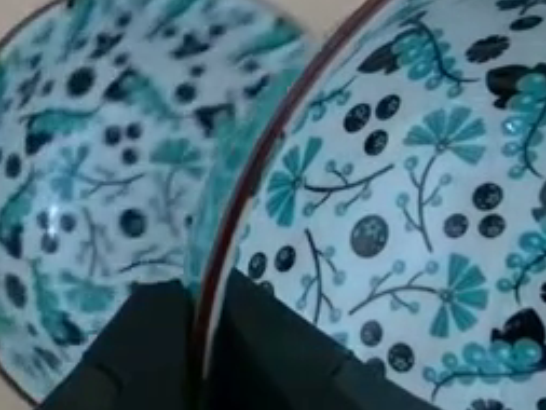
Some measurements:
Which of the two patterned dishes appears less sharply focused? The dish on the left appears less sharply focused.
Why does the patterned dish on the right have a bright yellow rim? The rim of the dish on the right is reddish brown, not bright yellow.
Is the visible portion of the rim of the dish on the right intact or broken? The visible portion of the rim appears intact.
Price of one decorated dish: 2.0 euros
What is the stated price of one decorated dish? 2.0 euros
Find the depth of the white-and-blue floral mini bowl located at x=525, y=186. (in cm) 15.9 centimetres
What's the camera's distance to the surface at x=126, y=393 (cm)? 6.6 centimetres
